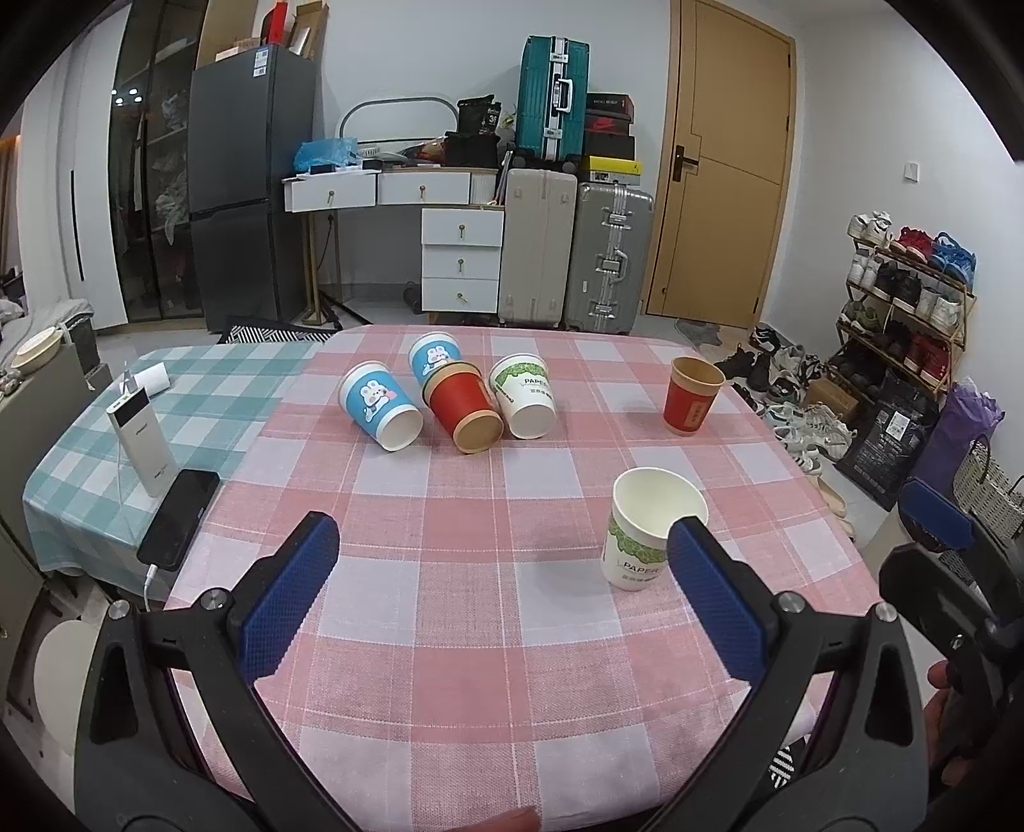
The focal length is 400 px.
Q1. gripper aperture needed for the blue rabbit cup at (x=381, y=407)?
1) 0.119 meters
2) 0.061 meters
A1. 2

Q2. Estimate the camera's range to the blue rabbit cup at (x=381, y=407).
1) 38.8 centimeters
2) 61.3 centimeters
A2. 1

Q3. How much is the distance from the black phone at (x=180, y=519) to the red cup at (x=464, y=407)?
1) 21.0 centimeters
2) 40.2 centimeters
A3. 2

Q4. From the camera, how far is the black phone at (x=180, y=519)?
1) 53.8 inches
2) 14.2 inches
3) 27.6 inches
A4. 2

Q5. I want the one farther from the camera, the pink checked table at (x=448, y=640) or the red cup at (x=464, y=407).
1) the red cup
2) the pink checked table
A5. 1

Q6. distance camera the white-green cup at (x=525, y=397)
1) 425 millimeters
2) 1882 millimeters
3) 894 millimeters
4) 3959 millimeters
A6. 1

